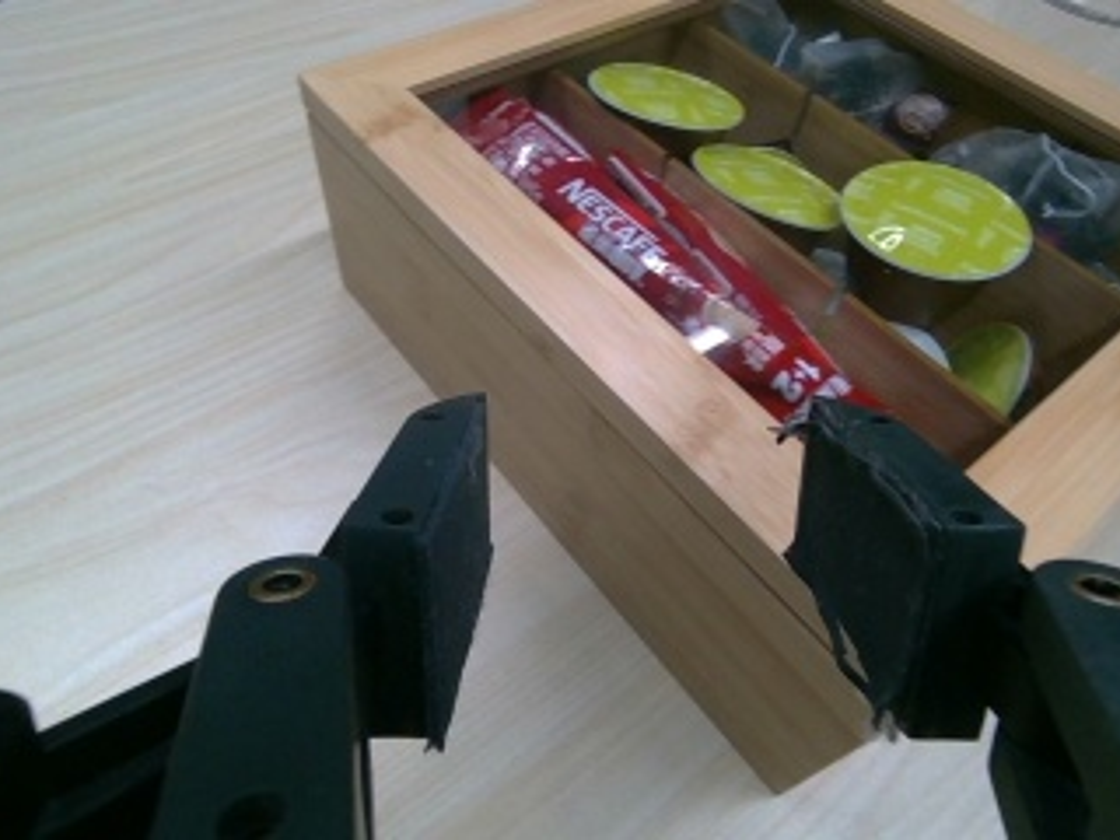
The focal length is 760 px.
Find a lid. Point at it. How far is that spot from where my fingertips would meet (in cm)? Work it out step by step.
Where the fingertips would meet: at (649, 470), depth ~ 11.4 cm
Lid: at (932, 218), depth ~ 21.7 cm
Ahead = object depth - fingertip depth = 21.7 - 11.4 = 10.3 cm
Right of the fingertips ~ 9.0 cm
Down from the fingertips ~ -6.5 cm
Total distance = sqrt(ahead**2 + right**2 + down**2) = sqrt(10.3**2 + 9.0**2 + (-6.5)**2) = 15.1 cm
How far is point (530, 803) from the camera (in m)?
0.192
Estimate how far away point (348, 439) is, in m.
0.251
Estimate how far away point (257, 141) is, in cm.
34.0
